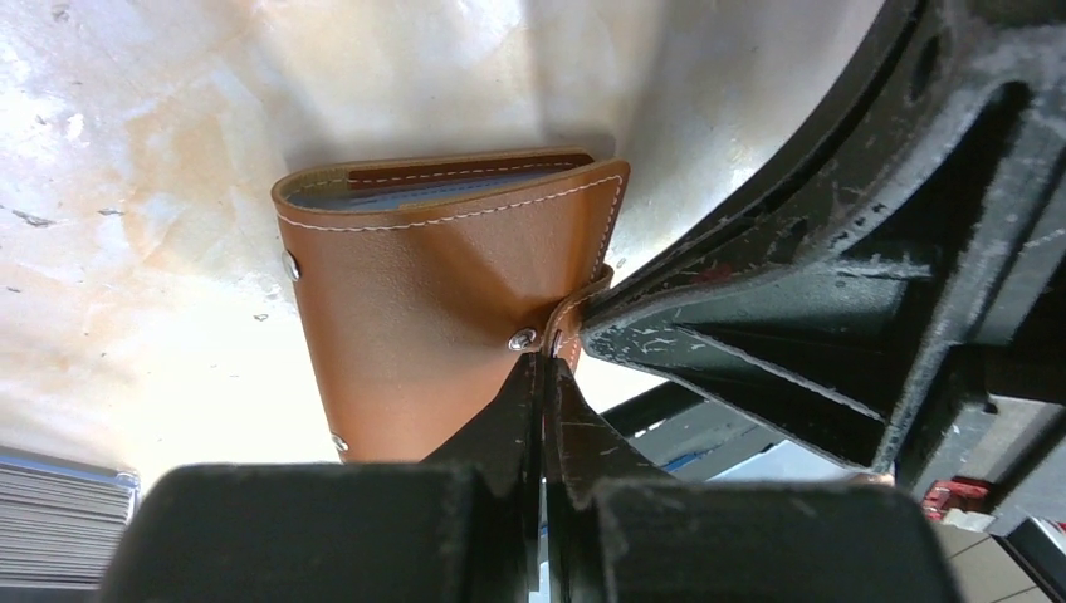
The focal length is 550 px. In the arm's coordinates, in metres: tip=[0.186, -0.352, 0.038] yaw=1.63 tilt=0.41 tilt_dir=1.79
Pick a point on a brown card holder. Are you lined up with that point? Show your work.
Brown card holder: pixel (445, 248)
Where the gripper would land: (508, 307)
Offset right in the picture ~ -0.018 m
Offset up in the picture ~ 0.043 m
Picture right, in the arm's axes = (cos(yaw), sin(yaw)) = (cos(1.63), sin(1.63)) = (-0.059, 0.998)
Picture up, in the arm's axes = (-sin(yaw), cos(yaw)) = (-0.998, -0.059)
Move = offset right * picture right + offset up * picture up = -0.018 * (-0.059, 0.998) + 0.043 * (-0.998, -0.059) = (-0.042, -0.021) m
Target = tip + move = (0.186, -0.352) + (-0.042, -0.021) = (0.144, -0.373) m
Length of the move = sqrt((-0.042)**2 + (-0.021)**2) = 0.047 m
Lined up (within 0.02 m)? 0.047 >= 0.02, so no
